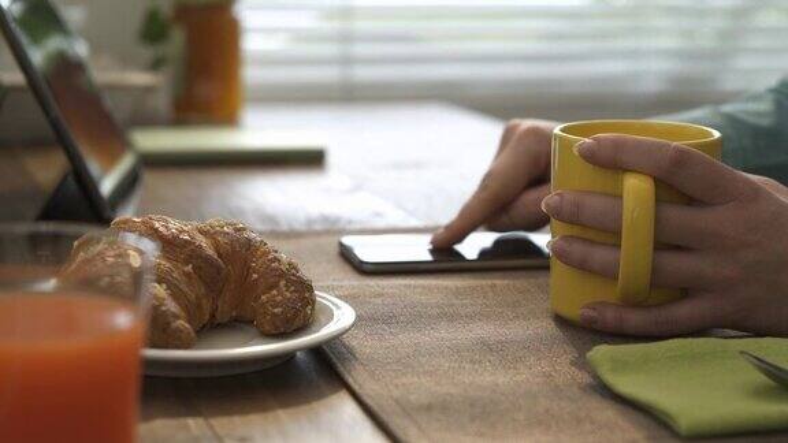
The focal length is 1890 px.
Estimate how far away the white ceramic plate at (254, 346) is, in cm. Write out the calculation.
Opposite edges: (146, 374), (351, 306)
Actual size ~ 10.8 cm
Size in the image = sqrt((351 - 146)**2 + (374 - 306)**2) = 216 px
Depth = focal length * actual size / size in the image = 1890 * 10.8 / 216 = 94.5 cm
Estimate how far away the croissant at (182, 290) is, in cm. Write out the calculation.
Opposite edges: (65, 277), (308, 277)
Actual size ~ 12.6 cm
Size in the image = 308 - 65 = 243 px
Depth = focal length * actual size / size in the image = 1890 * 12.6 / 243 = 98.0 cm
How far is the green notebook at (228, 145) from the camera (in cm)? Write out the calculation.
Opposite edges: (133, 145), (326, 145)
Actual size ~ 17.4 cm
Size in the image = 326 - 133 = 193 px
Depth = focal length * actual size / size in the image = 1890 * 17.4 / 193 = 170.4 cm
